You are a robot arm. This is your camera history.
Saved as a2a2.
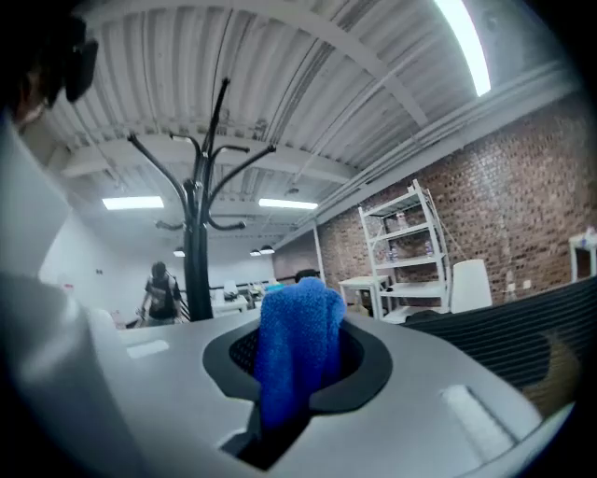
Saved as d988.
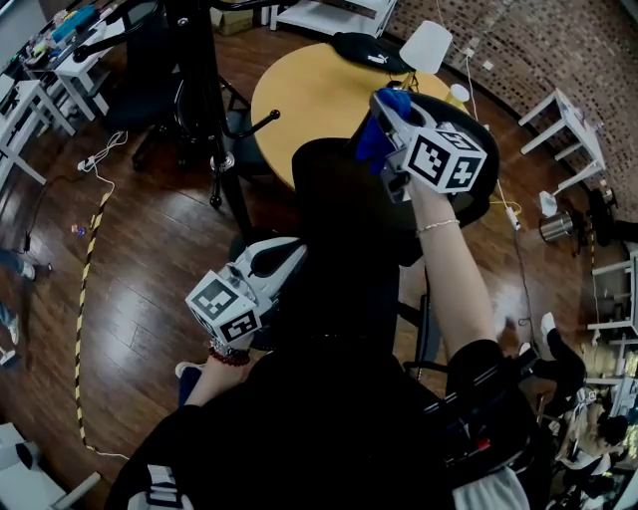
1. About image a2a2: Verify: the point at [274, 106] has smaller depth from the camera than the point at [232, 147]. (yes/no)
no
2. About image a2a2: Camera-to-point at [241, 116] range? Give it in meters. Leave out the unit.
1.4
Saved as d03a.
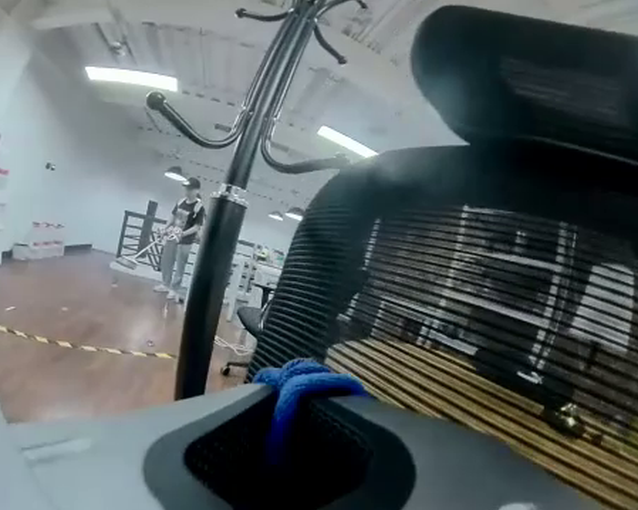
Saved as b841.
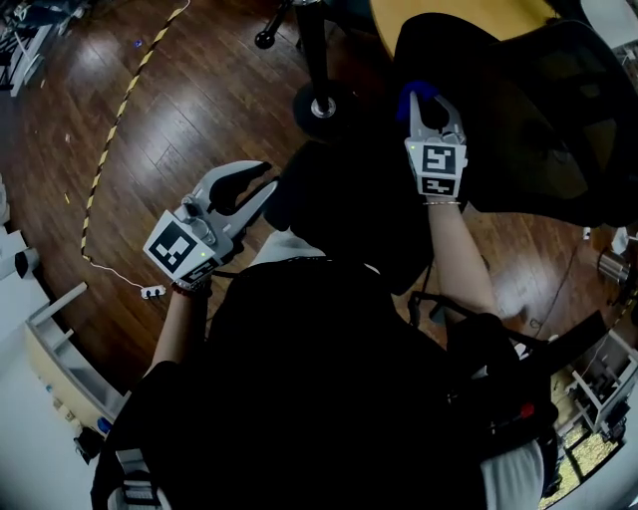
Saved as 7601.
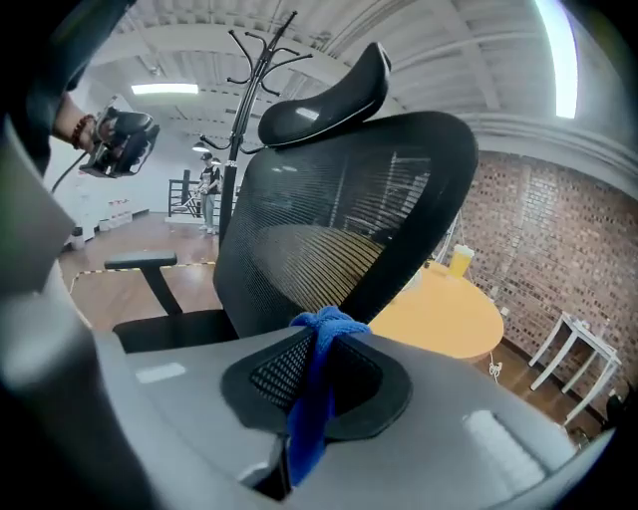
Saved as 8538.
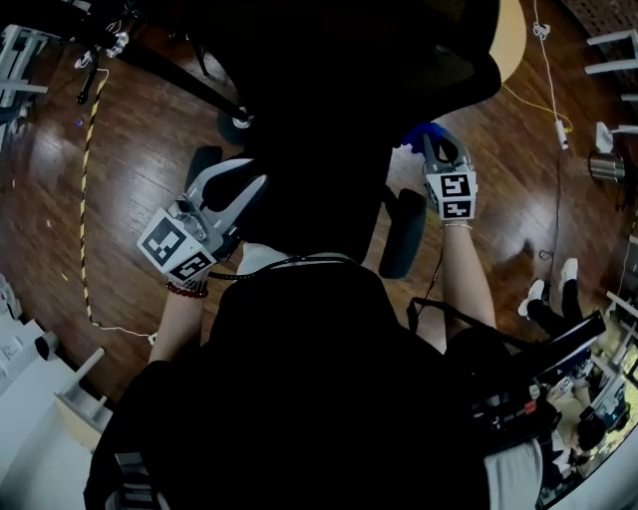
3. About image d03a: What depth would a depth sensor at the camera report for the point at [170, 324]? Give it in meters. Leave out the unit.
1.8
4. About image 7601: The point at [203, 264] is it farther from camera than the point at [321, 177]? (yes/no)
yes
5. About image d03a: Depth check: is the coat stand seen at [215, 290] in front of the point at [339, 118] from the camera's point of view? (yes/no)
yes
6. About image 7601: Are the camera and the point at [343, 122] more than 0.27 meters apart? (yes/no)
no
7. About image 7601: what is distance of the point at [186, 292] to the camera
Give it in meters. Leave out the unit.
1.1
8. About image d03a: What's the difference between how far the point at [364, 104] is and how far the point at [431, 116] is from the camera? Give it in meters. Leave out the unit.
0.6
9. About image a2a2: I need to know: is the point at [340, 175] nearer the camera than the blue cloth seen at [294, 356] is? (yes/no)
no
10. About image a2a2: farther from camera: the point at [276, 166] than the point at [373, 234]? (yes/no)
no
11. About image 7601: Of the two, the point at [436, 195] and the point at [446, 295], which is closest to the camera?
point at [436, 195]
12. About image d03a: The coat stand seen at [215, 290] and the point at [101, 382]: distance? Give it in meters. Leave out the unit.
1.3
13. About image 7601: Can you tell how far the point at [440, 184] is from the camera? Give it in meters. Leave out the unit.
0.1
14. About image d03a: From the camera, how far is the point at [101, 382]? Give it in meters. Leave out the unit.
0.7
